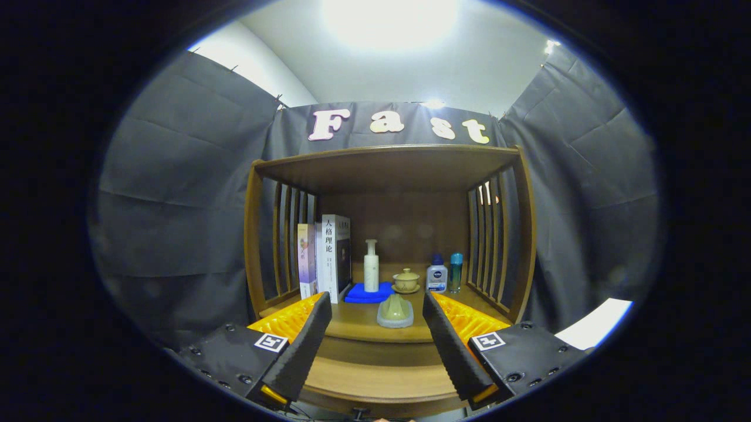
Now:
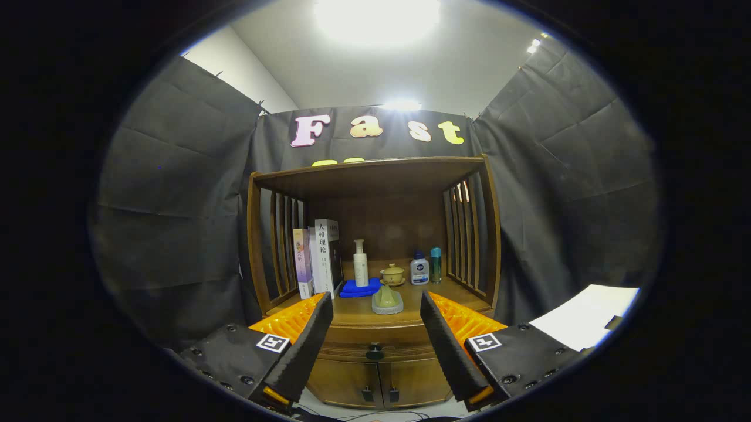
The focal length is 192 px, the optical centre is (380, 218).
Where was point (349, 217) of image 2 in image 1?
[363, 215]
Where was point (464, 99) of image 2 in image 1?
[488, 99]
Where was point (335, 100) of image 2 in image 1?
[356, 95]
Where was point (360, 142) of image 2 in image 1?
[380, 138]
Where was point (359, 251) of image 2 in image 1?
[371, 252]
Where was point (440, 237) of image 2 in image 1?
[462, 241]
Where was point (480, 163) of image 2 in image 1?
[515, 156]
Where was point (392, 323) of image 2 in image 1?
[399, 339]
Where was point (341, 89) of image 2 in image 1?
[363, 86]
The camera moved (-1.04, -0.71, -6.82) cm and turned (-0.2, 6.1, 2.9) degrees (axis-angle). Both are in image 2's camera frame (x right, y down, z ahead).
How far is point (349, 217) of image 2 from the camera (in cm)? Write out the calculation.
Same point in image 1: (363, 215)
Lens distortion: small
Corrected for the turn = (363, 215) rotated by (0.2, -6.1, -2.9) degrees = (342, 216)
Disparity in x = 342 - 349 = -7 px, too small to triangulate
Depth by eye ~ 72.7 cm
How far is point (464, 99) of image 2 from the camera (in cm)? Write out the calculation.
Same point in image 1: (488, 99)
Lens distortion: too large to triangulate
Depth by eye ~ 193.9 cm
